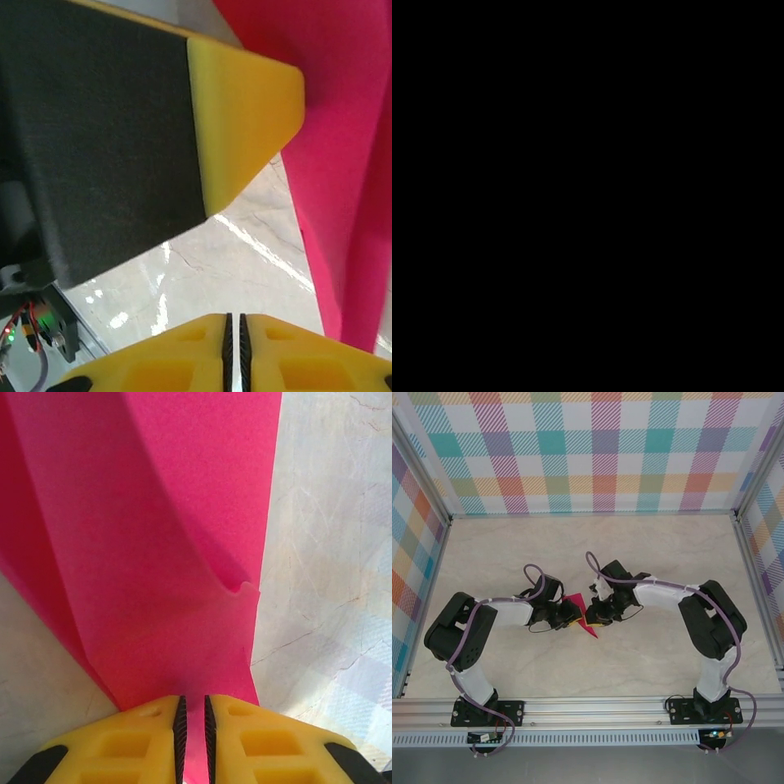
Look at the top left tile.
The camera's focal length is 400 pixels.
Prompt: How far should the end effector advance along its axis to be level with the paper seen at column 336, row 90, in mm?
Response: The paper seen at column 336, row 90: 34 mm.

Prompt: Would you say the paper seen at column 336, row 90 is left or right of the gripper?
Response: Confirmed: right.

